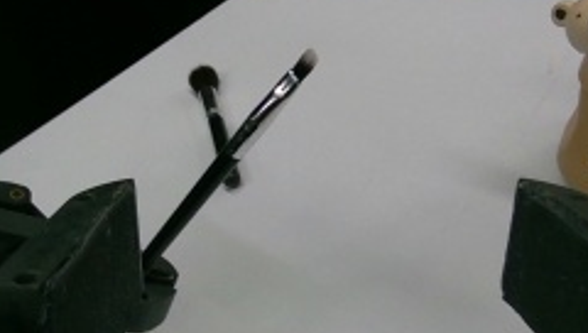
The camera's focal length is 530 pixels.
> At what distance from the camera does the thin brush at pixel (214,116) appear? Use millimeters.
391 millimeters.
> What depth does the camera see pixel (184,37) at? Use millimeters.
536 millimeters.
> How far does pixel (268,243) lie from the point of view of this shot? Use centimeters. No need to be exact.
29 centimeters.
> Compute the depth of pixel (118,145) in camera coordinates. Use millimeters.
418 millimeters.
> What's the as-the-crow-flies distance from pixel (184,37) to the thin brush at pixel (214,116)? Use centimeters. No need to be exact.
18 centimeters.
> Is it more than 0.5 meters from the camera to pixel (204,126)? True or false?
False.
